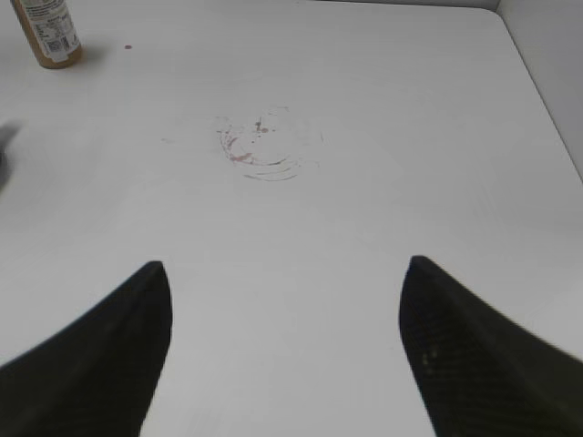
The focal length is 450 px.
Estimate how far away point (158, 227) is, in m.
0.377
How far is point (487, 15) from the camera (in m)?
0.616
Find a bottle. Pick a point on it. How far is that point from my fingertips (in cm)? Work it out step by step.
Where the fingertips would meet: pixel (289, 296), depth: about 12.1 cm
Bottle: pixel (46, 18), depth: about 46.9 cm
Ahead = object depth - fingertip depth = 46.9 - 12.1 = 34.8 cm
Right of the fingertips: about -25.6 cm
Down from the fingertips: about -21.7 cm
Distance = sqrt(ahead^2 + right^2 + down^2) = sqrt(34.8^2 + (-25.6)^2 + (-21.7)^2) = 48.3 cm
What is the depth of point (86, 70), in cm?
51.0
